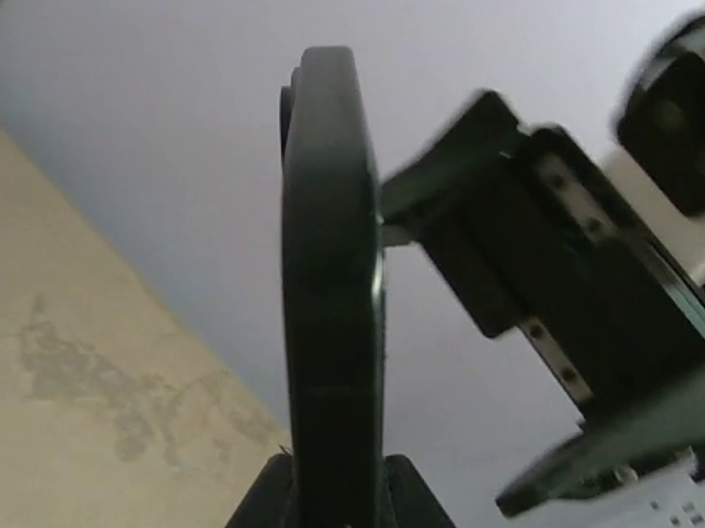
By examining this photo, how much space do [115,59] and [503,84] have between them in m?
0.44

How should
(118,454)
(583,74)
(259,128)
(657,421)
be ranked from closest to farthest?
(657,421)
(118,454)
(583,74)
(259,128)

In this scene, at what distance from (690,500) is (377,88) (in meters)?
0.49

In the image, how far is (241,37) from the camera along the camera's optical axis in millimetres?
726

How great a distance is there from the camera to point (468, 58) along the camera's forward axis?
707mm

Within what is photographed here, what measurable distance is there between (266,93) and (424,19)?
7.51 inches

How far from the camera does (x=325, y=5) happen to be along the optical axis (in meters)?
0.71

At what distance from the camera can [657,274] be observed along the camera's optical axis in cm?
20.9

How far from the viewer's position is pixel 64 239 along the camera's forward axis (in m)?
0.67

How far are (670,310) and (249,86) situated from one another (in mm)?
614

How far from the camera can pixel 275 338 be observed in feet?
2.64

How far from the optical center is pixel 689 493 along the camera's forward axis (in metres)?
0.50

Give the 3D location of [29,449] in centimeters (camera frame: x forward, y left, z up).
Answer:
(46.4, 23.3, -13.4)

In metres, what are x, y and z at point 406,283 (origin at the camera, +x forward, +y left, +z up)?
(0.770, -0.062, -0.022)

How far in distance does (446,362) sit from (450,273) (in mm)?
558

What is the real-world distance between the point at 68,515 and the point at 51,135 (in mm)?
490

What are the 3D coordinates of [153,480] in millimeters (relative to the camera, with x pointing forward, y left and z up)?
(542, 166, -180)

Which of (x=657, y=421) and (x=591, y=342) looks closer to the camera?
(x=657, y=421)

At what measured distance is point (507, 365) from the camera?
78.8 centimetres

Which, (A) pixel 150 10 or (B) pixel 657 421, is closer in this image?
(B) pixel 657 421

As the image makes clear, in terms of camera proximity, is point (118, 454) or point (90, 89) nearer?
point (118, 454)

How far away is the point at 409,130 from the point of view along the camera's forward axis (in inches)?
28.83

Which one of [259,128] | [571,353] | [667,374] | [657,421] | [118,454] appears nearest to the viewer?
[657,421]
